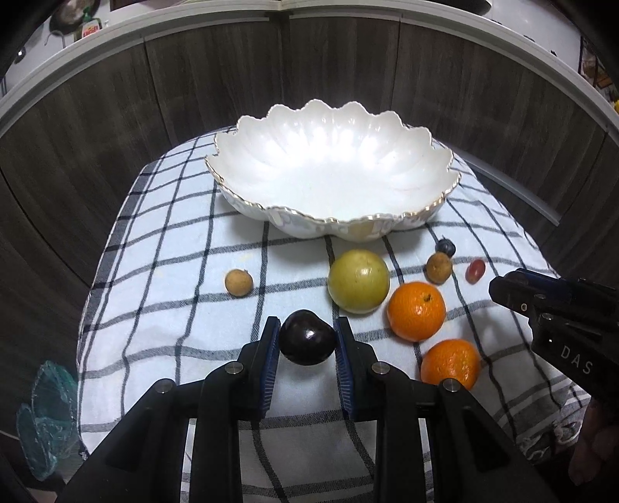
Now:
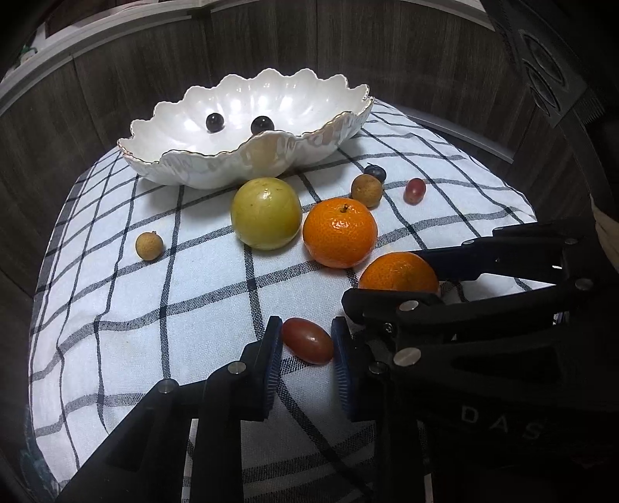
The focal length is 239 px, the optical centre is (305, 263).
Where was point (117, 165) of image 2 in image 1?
[189, 168]
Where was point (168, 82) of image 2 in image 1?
[241, 82]
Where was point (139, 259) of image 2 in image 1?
[225, 291]
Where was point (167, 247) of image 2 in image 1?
[255, 285]
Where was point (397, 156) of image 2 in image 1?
[465, 228]
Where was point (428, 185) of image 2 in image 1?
[486, 264]
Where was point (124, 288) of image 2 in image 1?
[207, 316]
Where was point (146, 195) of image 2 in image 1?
[227, 218]
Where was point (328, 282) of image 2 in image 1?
[399, 350]
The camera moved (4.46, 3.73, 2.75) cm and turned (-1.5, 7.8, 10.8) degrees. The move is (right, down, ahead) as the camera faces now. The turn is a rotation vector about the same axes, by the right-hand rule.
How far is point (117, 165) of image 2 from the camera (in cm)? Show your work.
In image 1: (189, 168)
Lens distortion: too large to triangulate
Depth ≈ 26.4 cm
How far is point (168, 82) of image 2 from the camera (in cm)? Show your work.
In image 1: (241, 82)
Lens distortion: too large to triangulate
Depth ≈ 45.0 cm
